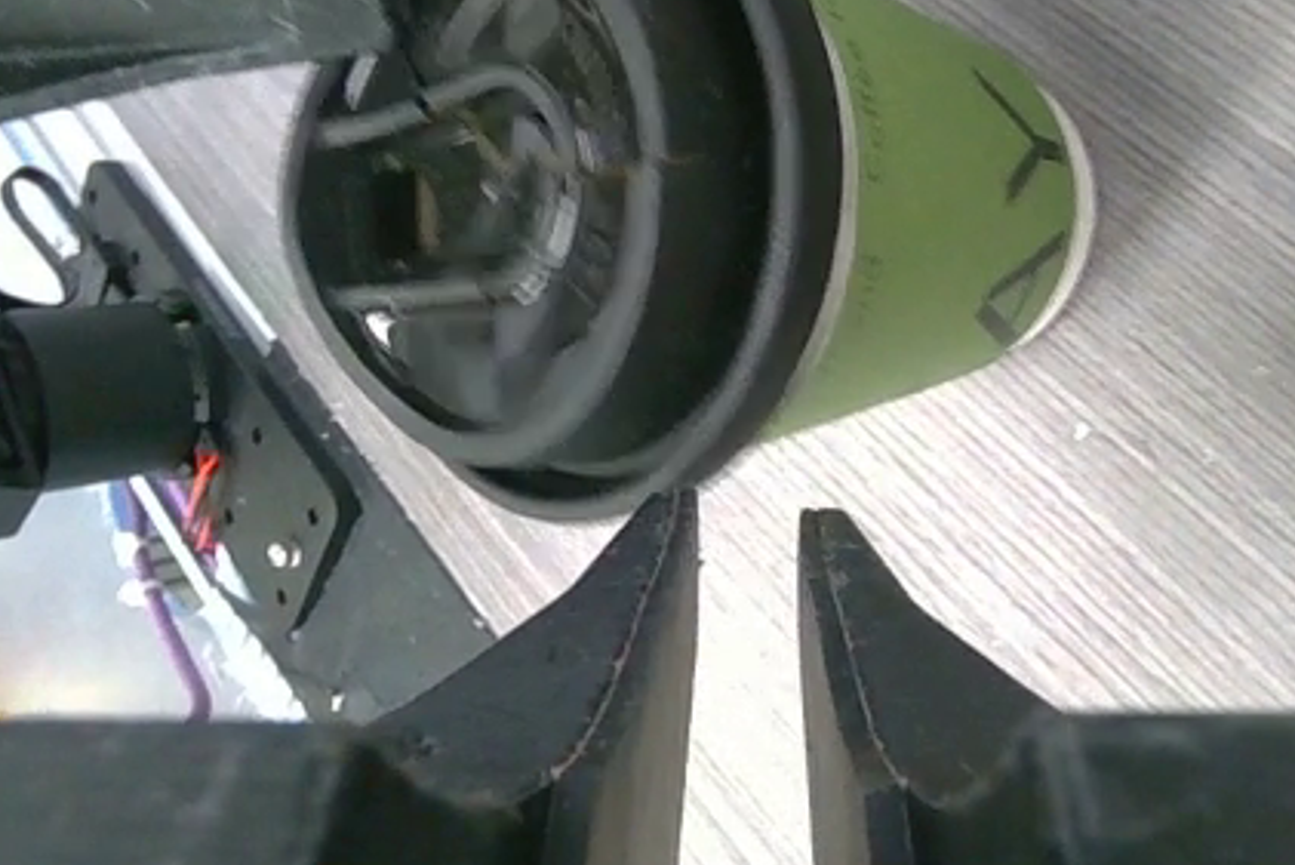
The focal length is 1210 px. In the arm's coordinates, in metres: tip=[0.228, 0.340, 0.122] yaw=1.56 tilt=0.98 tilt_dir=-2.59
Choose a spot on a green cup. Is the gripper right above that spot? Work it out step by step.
Green cup: at (675, 201)
Going straight down, the gripper lands at: (1099, 447)
Gap right in the picture ~ 0.005 m (measured in the arm's xy plane; from this camera angle, the point appears left of the landing spot)
Gap up in the picture ~ 0.040 m
Picture right, in the arm's axes = (cos(yaw), sin(yaw)) = (cos(1.56), sin(1.56)) = (0.011, 1.000)
Picture up, in the arm's axes = (-sin(yaw), cos(yaw)) = (-1.000, 0.011)
Move = gap right * picture right + gap up * picture up = 0.005 * (0.011, 1.000) + 0.040 * (-1.000, 0.011) = (-0.040, 0.005) m
Goal = tip + move = (0.228, 0.340) + (-0.040, 0.005) = (0.188, 0.345) m
Distance to move = sqrt((-0.040)**2 + 0.005**2) = 0.040 m
Lined up (within 0.02 m)? 0.040 >= 0.02, so no
